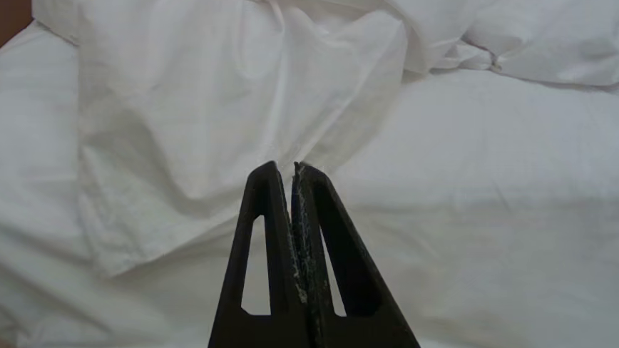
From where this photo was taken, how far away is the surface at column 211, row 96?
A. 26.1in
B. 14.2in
B.
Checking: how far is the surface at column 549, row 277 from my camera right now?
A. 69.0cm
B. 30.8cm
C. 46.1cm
C.
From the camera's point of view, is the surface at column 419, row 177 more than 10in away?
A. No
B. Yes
B.
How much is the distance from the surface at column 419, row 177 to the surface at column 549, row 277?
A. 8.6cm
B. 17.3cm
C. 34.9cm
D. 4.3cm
B.
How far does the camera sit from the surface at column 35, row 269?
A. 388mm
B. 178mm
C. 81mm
A.
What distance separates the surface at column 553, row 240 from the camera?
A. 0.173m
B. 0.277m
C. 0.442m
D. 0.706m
C.
